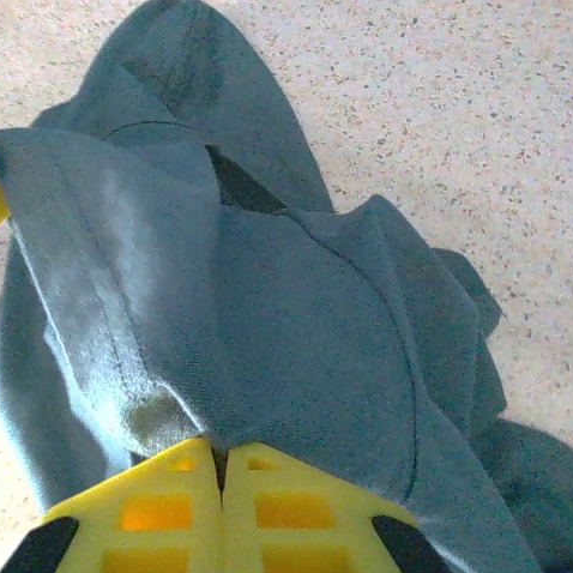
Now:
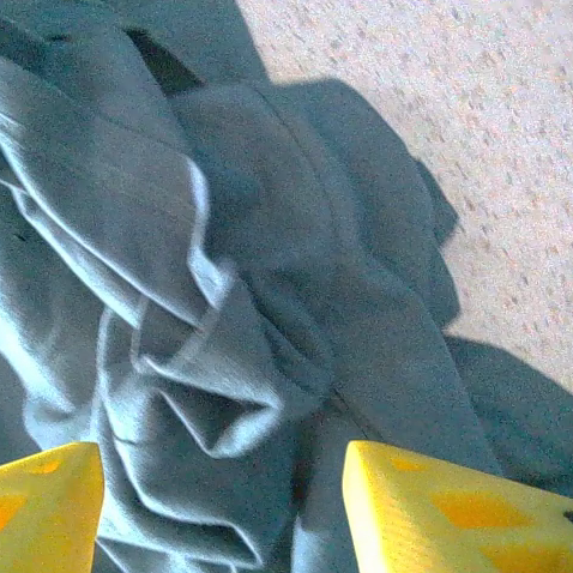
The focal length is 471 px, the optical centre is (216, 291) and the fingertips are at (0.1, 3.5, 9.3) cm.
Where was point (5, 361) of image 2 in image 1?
[86, 429]
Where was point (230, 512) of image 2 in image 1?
out of view
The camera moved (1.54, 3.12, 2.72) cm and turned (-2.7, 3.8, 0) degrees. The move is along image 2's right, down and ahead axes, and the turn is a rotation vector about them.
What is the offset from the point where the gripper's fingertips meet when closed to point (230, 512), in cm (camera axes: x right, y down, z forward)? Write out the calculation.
In image 1: out of view, so can't triangulate
Estimated depth ≈ 16.0 cm
Right of the camera = (x - centre x) · depth / focal length = (230 - 216) · 16.0 / 471 = 0.5 cm
Down from the camera = (y - centre y) · depth / focal length = (512 - 291) · 16.0 / 471 = 7.5 cm
From the fingertips = (right, down, depth) - fingertips = (0.5, 7.5, 16.0) - (0.1, 3.5, 9.3) = (0.4, 4.0, 6.7) cm
Would the fingertips close on that exact spot? no
